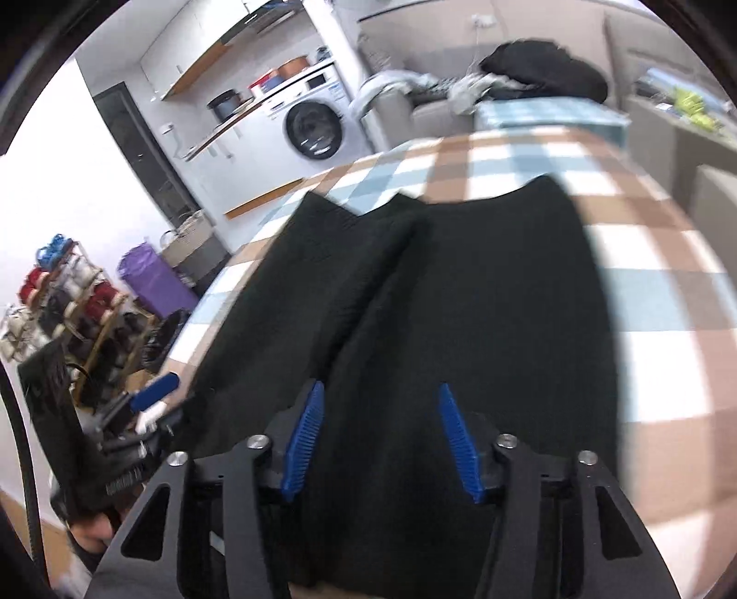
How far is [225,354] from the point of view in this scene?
23.3 centimetres

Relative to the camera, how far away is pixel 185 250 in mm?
1306

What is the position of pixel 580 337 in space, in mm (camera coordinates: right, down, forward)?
(136, 13, 154)

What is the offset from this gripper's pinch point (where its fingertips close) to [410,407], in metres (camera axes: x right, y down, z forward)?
(0.018, 0.019, 0.038)

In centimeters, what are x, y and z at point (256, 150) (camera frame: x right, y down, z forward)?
(-106.2, -144.9, 196.8)

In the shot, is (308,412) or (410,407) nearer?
(308,412)

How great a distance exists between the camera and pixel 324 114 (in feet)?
5.278

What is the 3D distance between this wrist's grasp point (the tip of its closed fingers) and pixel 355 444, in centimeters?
5.4

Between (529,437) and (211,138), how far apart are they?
303.6cm

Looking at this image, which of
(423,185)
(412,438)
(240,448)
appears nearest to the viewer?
(240,448)

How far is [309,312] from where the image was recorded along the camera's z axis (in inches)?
9.87

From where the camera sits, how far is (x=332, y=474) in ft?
0.489

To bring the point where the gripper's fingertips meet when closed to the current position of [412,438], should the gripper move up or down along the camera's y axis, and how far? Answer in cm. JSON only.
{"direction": "down", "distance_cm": 3.4}

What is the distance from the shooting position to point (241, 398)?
207mm

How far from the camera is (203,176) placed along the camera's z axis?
229.2 cm

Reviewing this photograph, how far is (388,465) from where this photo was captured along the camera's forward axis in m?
0.147

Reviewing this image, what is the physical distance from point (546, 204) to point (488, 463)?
279 mm

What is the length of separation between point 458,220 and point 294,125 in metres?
2.086

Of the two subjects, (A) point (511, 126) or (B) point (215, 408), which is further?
(A) point (511, 126)

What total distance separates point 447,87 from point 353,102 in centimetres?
60.2

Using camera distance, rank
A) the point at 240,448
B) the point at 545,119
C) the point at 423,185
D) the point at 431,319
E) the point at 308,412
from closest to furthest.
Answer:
the point at 240,448 < the point at 308,412 < the point at 431,319 < the point at 423,185 < the point at 545,119

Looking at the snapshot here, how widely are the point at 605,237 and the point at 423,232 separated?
0.195 metres

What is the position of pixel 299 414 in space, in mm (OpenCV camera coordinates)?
(-26, 33, 88)

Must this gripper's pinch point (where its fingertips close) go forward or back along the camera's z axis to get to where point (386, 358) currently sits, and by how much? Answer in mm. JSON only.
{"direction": "forward", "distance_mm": 67}

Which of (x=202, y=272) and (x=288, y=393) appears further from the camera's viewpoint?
(x=202, y=272)

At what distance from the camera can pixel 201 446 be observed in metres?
0.182

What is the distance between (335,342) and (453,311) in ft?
0.300
